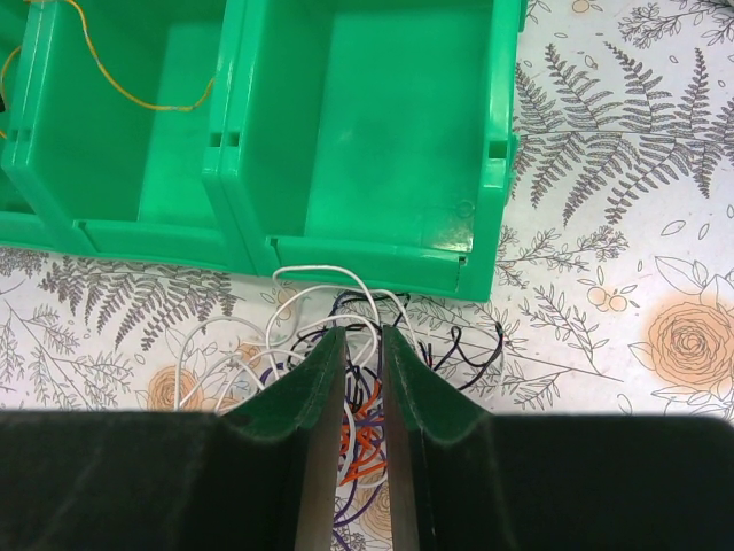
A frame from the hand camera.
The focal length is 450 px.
- Which is closest to the camera between the spot at (109, 219) and the spot at (435, 504)?
- Looks like the spot at (435, 504).
- How far does the spot at (31, 136) lie from the point of view of this shot?
- Estimated at 22.7 centimetres.
- If I drew a straight line from the spot at (31, 136) to the spot at (656, 241), how long would it be?
- Somewhere around 32.1 centimetres.
- How far apart, point to point, are the spot at (157, 388) and the spot at (661, 371)?
- 28.6 centimetres or so.
- Estimate depth: the spot at (661, 371).
- Looks like 21.8 centimetres.
